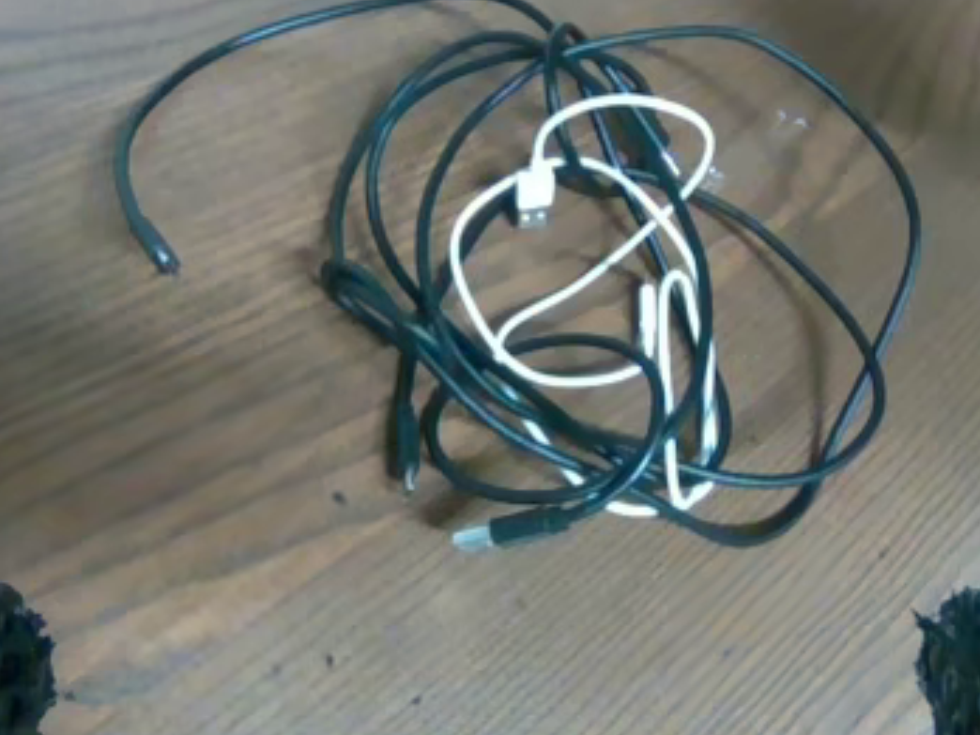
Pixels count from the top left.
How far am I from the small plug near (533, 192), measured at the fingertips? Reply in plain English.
The separation between the fingertips and the small plug near (533, 192) measures 285 mm.
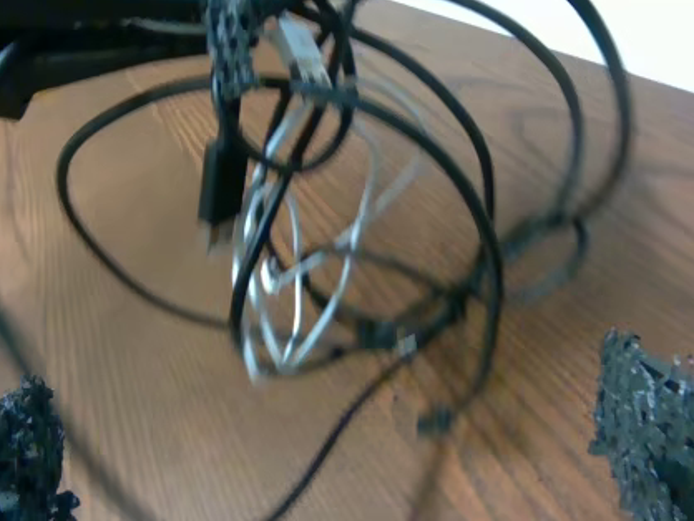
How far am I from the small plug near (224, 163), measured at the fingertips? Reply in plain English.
The separation between the fingertips and the small plug near (224, 163) measures 78 mm.
